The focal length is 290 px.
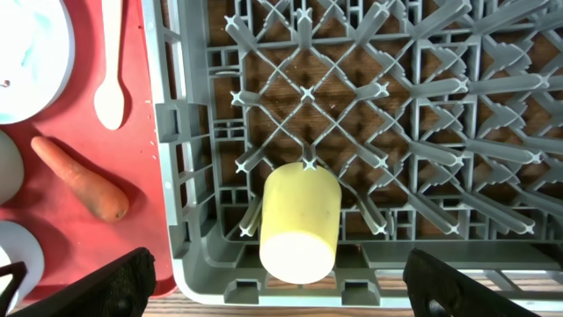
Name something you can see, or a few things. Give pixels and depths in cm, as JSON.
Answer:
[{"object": "small yellow cup", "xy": [299, 219], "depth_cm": 20.9}, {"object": "large grey plastic dishwasher rack", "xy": [165, 158], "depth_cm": 21.5}]

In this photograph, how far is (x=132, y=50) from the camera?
0.985 ft

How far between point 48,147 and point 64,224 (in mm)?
98

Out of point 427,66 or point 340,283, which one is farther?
point 427,66

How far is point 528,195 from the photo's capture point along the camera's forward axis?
27.3 centimetres

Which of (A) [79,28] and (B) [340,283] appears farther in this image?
(A) [79,28]

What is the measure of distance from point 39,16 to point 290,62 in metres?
0.271

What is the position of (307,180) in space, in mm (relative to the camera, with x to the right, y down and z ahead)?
(24, 18, 235)

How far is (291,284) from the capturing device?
0.817 feet

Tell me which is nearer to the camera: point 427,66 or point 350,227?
point 427,66

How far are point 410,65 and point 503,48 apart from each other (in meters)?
0.076

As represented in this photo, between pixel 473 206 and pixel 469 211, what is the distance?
0.020m

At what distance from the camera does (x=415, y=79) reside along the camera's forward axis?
0.267 meters

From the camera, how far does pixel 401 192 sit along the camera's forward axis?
0.949 ft

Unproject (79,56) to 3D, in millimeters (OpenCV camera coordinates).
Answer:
(-216, -110, 307)

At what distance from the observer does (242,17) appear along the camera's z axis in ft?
0.898

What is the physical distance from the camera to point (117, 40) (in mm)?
296

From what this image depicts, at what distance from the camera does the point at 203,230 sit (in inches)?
10.90
